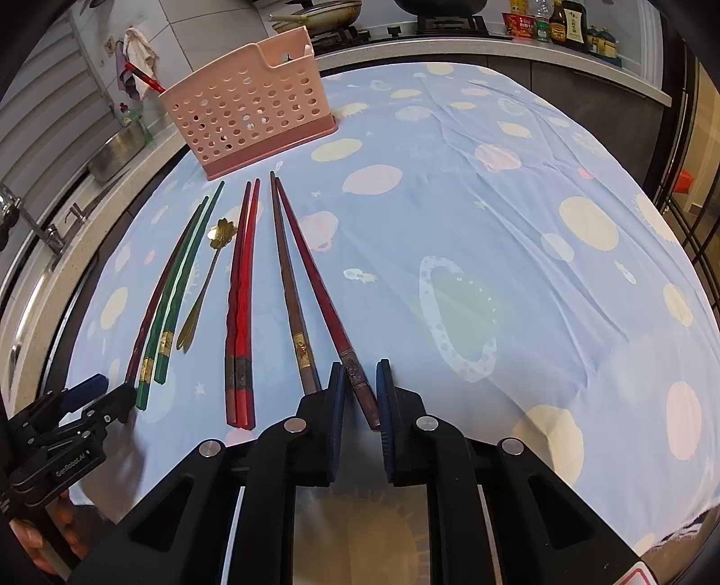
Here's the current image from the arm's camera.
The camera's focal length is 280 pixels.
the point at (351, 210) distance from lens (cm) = 19.4
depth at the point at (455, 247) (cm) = 15.5
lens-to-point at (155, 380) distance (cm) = 15.3
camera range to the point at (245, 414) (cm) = 12.5
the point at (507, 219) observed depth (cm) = 15.8
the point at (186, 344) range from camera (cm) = 16.4
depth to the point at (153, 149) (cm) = 42.6
